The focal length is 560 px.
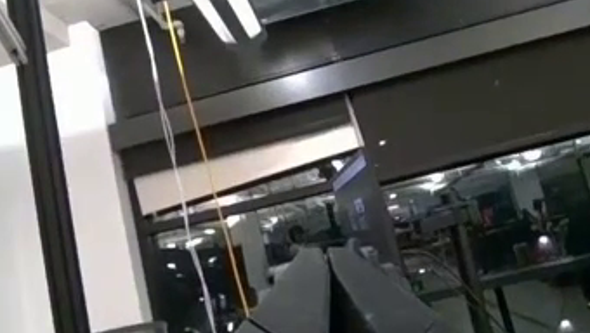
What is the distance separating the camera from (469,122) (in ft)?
11.836

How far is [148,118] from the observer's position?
3.823m

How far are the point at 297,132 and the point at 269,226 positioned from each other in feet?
2.151

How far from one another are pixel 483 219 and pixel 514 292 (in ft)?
1.600

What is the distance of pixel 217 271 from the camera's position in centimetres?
377.6

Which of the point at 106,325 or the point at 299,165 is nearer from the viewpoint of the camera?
the point at 106,325

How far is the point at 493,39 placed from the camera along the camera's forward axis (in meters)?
3.568

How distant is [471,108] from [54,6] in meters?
2.713

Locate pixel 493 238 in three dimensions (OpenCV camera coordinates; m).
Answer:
(1.263, 0.459, 3.613)

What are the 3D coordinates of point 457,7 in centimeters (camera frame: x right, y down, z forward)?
(103.9, -101.9, 365.1)

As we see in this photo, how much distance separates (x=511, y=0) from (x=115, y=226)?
9.618ft

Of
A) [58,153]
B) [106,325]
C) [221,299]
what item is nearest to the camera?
[58,153]

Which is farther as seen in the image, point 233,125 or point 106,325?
point 233,125

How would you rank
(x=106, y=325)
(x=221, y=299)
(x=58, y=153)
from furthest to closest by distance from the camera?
1. (x=221, y=299)
2. (x=106, y=325)
3. (x=58, y=153)

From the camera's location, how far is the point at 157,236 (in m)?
3.855

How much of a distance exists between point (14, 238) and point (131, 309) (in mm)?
845

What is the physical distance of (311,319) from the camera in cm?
7.3

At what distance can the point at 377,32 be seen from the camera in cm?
369.6

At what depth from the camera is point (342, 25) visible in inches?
146.69

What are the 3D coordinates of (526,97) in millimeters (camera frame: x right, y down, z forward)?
(1453, -431, 3579)

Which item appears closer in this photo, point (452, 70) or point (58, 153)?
point (58, 153)

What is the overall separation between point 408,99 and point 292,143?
805 millimetres

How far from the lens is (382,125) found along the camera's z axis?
144.31 inches
